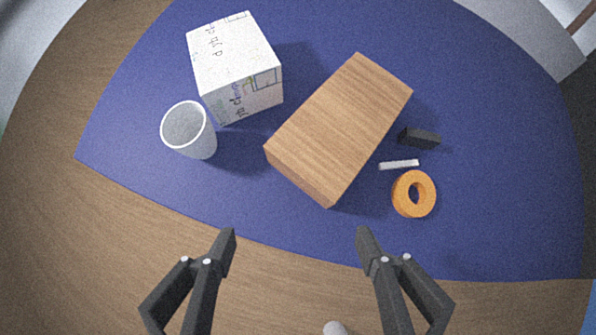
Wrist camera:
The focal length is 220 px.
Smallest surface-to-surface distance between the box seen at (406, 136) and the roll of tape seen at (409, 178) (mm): 44 millimeters
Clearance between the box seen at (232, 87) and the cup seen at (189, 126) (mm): 6 millimeters
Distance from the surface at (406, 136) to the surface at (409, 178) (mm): 59 millimeters
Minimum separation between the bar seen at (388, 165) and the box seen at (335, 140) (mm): 21 millimeters
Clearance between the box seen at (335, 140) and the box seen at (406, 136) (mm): 21 millimeters
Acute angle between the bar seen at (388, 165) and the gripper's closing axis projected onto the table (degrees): 5 deg
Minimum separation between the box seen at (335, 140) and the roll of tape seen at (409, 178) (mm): 56 millimeters
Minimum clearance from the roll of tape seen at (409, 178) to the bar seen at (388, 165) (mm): 10 millimeters
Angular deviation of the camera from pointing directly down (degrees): 16 deg
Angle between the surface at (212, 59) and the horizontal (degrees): 0 deg
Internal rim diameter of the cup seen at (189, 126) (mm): 58 millimeters
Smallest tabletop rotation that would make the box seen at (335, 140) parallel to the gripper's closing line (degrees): 50 deg
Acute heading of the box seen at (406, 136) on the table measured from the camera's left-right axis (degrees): 8 deg
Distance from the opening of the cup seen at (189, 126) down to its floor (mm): 73 millimeters
